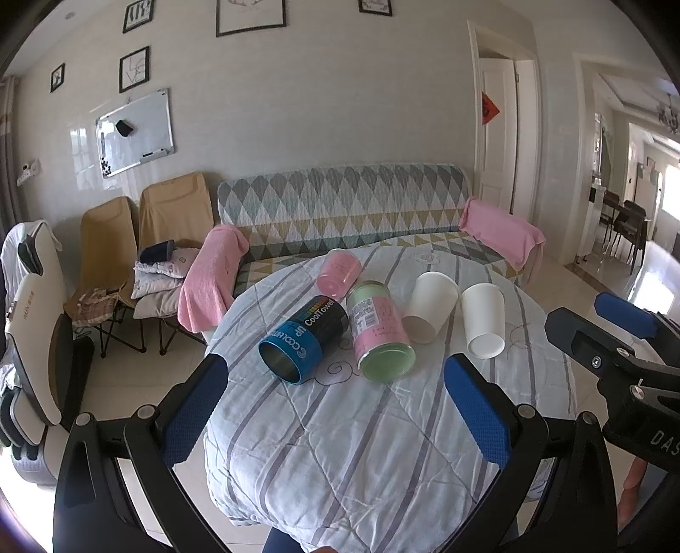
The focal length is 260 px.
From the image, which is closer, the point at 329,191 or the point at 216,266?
the point at 216,266

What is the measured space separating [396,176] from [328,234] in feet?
1.791

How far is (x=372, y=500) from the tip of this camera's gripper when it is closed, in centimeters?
16.7

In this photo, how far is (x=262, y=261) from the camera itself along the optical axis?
135.5 cm

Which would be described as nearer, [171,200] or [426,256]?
[426,256]

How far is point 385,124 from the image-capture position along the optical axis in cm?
142.2

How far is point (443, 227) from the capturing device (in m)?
1.547

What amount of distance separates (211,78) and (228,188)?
2.343 ft

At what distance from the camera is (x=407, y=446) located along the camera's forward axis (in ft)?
0.701

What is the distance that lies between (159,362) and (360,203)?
4.841 feet

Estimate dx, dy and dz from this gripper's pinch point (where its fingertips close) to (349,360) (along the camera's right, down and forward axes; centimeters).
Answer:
(2.0, 6.7, 19.2)

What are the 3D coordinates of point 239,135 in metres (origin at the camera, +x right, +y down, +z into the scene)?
(-0.542, -0.832, 1.277)

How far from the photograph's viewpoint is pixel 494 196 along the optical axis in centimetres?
232.6

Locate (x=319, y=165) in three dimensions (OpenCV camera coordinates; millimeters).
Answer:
(-85, -687, 1467)

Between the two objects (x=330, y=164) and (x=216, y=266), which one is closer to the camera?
(x=216, y=266)

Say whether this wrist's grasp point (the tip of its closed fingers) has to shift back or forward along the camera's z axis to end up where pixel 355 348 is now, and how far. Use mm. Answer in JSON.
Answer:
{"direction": "forward", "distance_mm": 158}

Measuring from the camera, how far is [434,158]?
1586 mm

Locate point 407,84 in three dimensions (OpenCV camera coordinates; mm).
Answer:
(477, -1267, 1308)

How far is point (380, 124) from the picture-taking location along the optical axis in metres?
1.419

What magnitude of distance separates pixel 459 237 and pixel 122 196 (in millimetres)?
2174

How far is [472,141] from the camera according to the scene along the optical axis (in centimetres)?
157.5

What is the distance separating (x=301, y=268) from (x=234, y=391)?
304 mm

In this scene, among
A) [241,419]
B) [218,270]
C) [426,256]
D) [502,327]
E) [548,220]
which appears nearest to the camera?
[241,419]

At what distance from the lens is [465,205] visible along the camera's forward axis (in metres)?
1.524

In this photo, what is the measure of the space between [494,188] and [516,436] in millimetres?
2958

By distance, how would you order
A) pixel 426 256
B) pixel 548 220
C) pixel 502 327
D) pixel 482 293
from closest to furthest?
pixel 502 327, pixel 482 293, pixel 426 256, pixel 548 220

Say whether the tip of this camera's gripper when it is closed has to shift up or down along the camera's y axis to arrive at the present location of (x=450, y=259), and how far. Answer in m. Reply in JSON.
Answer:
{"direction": "up", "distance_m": 0.079}
